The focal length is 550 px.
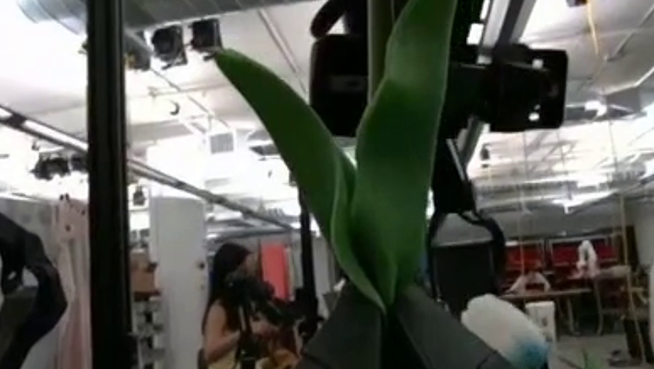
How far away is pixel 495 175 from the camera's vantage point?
552.9 centimetres

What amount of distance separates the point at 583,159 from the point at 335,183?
5830mm

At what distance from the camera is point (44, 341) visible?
2718 mm

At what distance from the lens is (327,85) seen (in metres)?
0.357

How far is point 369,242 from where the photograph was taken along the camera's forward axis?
0.100 meters

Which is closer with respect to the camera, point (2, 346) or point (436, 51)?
point (436, 51)

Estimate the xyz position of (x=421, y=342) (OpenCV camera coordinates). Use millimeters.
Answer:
(14, 23, 77)

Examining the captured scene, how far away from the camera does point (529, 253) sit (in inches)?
215.54

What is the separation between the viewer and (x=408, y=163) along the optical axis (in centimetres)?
10.4

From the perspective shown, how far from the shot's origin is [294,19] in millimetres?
3826

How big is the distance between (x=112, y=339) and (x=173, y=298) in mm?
5038

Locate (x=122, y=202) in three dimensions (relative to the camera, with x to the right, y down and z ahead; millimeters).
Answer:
(-230, 20, 611)

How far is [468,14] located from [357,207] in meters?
0.350

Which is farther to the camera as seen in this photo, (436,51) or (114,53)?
(114,53)

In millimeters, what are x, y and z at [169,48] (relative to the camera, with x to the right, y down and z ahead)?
(-1044, -899, 3676)

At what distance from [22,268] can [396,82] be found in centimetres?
78.9

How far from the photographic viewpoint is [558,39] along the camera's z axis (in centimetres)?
425.6

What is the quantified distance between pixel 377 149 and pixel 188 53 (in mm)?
3867

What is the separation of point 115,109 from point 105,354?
0.273 m

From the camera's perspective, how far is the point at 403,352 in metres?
0.081
